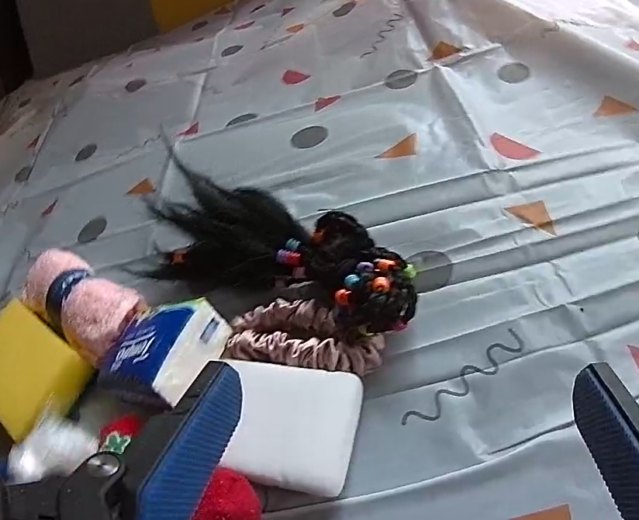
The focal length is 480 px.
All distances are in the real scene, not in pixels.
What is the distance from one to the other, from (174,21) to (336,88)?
24.08 inches

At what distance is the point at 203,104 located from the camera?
1.636ft

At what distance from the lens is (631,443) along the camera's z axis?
0.236ft

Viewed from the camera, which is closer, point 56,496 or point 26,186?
point 56,496

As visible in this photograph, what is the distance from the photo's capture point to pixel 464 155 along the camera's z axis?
312 mm

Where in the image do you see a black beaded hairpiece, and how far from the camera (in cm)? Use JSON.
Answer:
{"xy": [330, 251], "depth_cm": 24.5}

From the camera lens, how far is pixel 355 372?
226mm

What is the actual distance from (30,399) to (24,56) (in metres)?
1.10

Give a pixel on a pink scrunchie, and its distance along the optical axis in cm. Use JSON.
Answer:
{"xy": [316, 351], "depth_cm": 22.8}

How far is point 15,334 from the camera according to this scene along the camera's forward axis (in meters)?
0.28

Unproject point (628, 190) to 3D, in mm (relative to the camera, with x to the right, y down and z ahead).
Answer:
(192, -43, 252)

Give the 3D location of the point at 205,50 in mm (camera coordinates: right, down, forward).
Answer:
(-168, -284, 605)

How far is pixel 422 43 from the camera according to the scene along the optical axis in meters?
0.41

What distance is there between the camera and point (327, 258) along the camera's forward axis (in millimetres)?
246

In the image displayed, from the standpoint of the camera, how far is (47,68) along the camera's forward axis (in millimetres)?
925

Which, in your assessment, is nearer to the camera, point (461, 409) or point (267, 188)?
point (461, 409)

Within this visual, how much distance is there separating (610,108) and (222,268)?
30.0cm

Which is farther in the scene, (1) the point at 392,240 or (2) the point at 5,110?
(2) the point at 5,110

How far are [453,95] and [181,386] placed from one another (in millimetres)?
297
